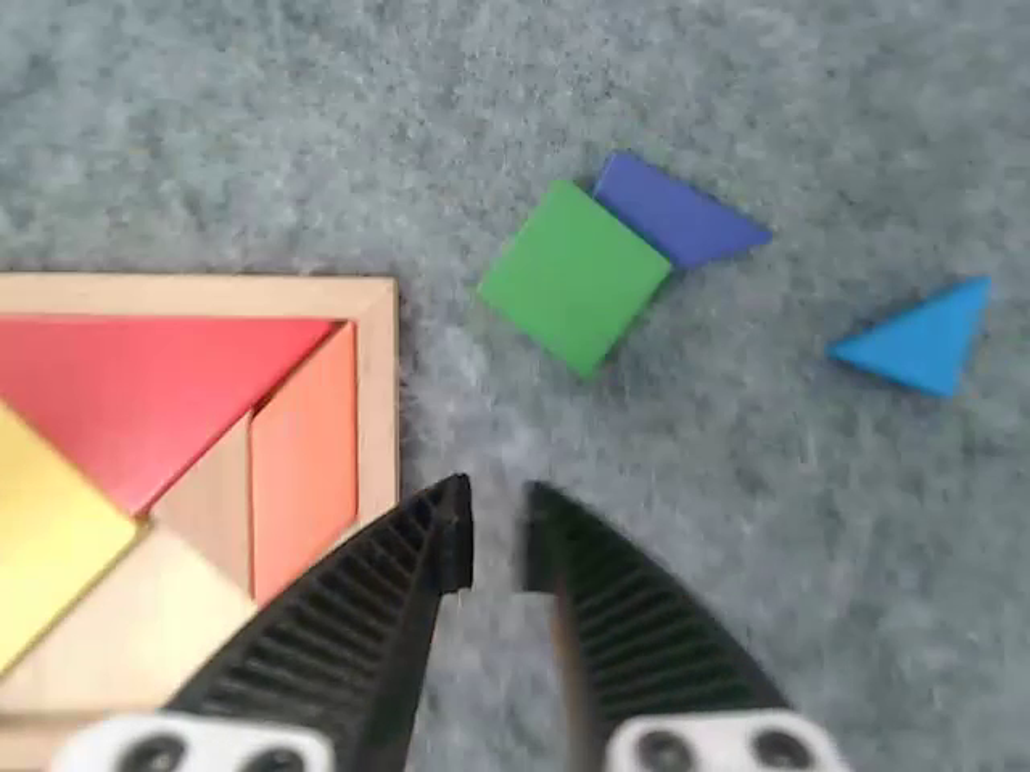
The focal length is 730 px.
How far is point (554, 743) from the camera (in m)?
0.202
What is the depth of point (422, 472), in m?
0.194
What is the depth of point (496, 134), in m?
0.192
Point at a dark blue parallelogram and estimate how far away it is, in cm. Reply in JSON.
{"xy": [676, 211], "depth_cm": 18.9}
